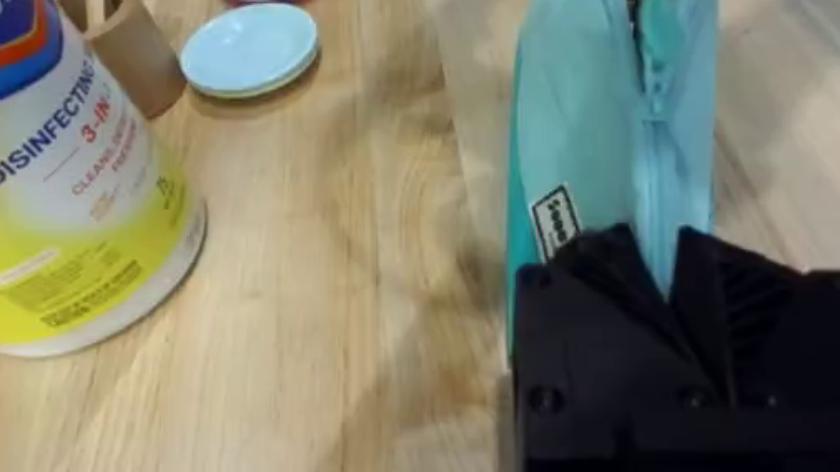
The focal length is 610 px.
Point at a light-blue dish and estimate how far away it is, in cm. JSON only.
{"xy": [252, 49], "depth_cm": 36.0}
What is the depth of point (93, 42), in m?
0.299
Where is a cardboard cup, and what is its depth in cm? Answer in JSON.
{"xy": [123, 37], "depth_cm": 31.1}
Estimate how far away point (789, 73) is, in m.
0.338
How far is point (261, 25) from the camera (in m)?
0.369
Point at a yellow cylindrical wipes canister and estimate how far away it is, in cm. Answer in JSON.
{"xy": [52, 173], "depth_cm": 20.5}
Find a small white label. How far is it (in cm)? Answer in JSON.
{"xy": [558, 220], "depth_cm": 21.2}
